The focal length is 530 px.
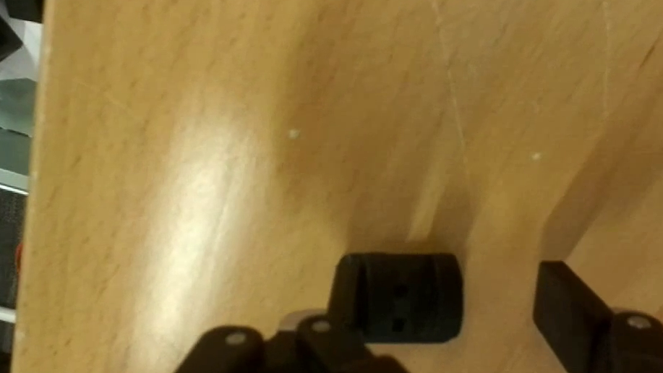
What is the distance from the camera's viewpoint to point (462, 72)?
0.147 metres

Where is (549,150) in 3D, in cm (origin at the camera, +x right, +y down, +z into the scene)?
(6.5, -1.1, 15.7)

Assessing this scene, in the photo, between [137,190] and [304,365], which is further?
[137,190]

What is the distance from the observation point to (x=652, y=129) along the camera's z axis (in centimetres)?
15.5

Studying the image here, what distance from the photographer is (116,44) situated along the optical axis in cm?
14.3

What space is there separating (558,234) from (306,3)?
106 mm

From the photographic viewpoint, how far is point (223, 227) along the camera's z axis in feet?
0.548

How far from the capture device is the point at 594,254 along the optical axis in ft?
0.570

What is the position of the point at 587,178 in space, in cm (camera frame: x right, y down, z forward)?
(7.9, -0.2, 16.1)

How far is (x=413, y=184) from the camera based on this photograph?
0.529ft

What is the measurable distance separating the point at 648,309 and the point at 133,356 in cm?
18.6

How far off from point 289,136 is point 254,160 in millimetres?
13

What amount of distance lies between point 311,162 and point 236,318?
0.064 metres

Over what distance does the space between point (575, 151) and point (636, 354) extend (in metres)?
0.073

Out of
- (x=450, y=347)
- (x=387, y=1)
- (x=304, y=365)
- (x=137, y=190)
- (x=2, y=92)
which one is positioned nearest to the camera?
(x=304, y=365)

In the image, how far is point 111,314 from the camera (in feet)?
0.595

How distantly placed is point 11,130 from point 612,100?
1.346 ft

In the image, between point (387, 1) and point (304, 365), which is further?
point (387, 1)

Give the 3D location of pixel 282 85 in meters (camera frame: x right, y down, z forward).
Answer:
(-0.013, -0.027, 0.148)

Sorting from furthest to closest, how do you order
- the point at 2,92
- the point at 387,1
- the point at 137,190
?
the point at 2,92 → the point at 137,190 → the point at 387,1

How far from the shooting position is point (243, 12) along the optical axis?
140 mm

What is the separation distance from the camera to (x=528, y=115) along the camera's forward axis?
0.499ft

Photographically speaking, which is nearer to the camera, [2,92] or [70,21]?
[70,21]
